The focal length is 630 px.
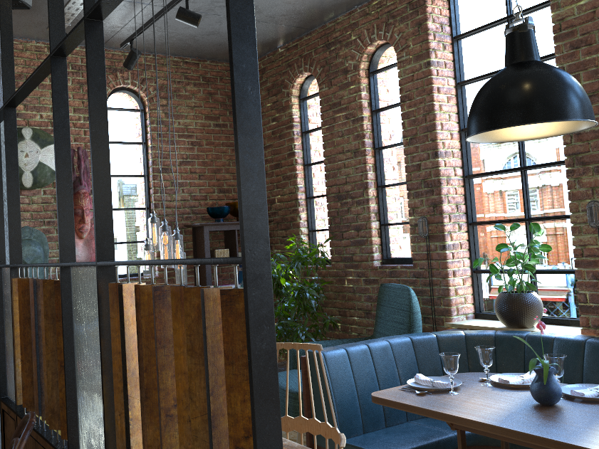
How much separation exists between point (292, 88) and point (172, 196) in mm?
1520

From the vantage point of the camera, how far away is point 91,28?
1.63 m

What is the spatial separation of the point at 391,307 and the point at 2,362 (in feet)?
8.90

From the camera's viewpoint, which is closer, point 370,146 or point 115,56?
point 370,146

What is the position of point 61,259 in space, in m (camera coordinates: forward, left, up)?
(1.87, 0.73, -0.11)

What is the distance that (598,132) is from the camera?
3.69m

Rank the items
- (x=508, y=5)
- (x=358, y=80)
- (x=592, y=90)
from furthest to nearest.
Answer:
(x=358, y=80) → (x=508, y=5) → (x=592, y=90)

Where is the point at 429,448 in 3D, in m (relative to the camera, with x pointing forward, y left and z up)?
(3.38, -0.67, -1.16)

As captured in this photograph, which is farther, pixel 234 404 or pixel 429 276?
pixel 429 276

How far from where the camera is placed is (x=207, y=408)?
1128mm

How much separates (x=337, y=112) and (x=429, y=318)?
73.9 inches

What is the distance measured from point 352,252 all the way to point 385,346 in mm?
1539

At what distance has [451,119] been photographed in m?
4.68

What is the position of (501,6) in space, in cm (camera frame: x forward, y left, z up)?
(445, -137, 150)

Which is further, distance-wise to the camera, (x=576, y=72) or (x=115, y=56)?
(x=115, y=56)

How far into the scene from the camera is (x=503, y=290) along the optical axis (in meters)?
4.55

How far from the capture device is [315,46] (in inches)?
220

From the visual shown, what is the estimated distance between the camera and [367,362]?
3716 mm

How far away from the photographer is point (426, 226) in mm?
4637

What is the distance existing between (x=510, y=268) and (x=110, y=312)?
309cm

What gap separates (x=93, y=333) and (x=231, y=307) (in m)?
0.81

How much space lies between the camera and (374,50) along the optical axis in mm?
5137

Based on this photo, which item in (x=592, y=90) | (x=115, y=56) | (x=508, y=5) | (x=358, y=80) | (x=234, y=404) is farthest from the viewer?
(x=115, y=56)
